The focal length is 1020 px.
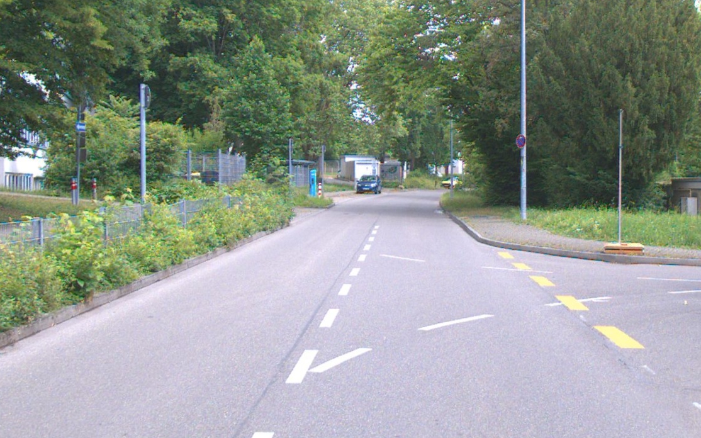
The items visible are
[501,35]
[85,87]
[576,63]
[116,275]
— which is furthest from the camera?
[501,35]

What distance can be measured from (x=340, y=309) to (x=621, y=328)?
3261 mm

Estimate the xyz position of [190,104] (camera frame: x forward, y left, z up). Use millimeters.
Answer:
(67453, 10464, 7218)

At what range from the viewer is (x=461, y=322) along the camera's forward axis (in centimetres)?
1126

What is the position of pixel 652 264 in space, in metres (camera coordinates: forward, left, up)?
(20.89, -6.32, -0.91)

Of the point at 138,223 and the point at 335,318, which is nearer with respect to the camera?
the point at 335,318

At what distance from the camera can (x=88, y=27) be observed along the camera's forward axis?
24890 millimetres

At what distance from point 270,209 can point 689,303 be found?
51.6 feet

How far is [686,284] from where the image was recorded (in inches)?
638

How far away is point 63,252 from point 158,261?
328 cm

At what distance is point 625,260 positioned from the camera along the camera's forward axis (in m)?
21.5

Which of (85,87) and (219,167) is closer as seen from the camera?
(85,87)

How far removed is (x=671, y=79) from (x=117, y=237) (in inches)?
962

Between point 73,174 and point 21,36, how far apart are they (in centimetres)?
1828

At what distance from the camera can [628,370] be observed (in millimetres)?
8432

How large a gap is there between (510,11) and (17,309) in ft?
108

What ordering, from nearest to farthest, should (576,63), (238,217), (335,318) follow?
(335,318)
(238,217)
(576,63)

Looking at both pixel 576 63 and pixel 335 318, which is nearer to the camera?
pixel 335 318

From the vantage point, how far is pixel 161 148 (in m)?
43.9

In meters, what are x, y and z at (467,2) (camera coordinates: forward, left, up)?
(45.09, -5.27, 9.26)

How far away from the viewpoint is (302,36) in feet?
256

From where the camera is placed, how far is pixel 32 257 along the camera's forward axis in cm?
1079

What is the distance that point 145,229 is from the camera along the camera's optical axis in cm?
1578
